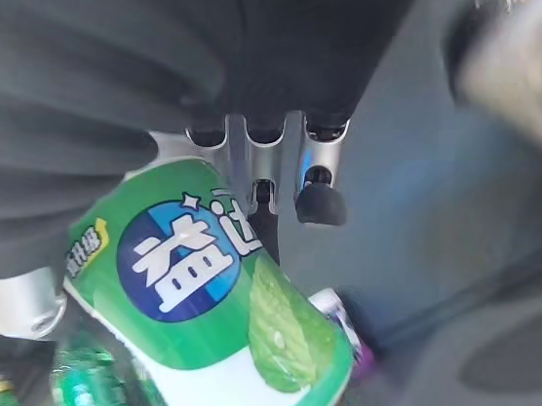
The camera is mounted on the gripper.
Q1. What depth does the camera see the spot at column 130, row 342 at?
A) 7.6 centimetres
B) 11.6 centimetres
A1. A

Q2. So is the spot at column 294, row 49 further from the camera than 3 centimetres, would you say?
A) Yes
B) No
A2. A

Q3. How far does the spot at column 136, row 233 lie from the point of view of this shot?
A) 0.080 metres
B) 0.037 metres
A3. A

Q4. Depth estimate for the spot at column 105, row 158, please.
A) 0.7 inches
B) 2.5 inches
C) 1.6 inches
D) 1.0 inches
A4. B

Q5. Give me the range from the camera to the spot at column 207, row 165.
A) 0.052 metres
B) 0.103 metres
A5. B

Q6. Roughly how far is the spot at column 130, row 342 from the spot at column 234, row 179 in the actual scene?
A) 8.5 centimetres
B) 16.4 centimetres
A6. A

